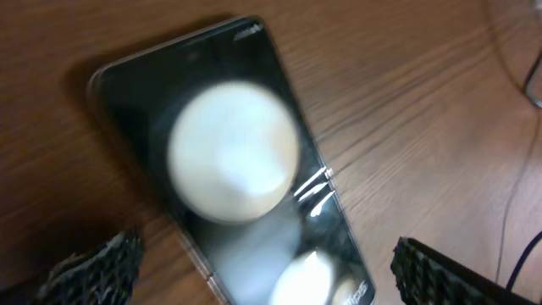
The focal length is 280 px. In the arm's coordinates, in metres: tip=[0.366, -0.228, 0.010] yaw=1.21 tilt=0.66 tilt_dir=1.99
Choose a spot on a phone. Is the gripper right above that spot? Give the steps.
Phone: pixel (233, 161)
Going straight down, the gripper lands at: (242, 231)
Gap right in the picture ≈ -0.005 m
Gap up in the picture ≈ 0.030 m
Picture right, in the arm's axes = (cos(yaw), sin(yaw)) = (cos(1.21), sin(1.21)) = (0.353, 0.936)
Picture up, in the arm's axes = (-sin(yaw), cos(yaw)) = (-0.936, 0.353)
Move = gap right * picture right + gap up * picture up = -0.005 * (0.353, 0.936) + 0.030 * (-0.936, 0.353) = (-0.030, 0.006) m
New position = tip + move = (0.366, -0.228) + (-0.030, 0.006) = (0.336, -0.222) m
Length of the move = sqrt((-0.030)^2 + 0.006^2) = 0.031 m
Lined up (within 0.02 m)? 0.031 >= 0.02, so no
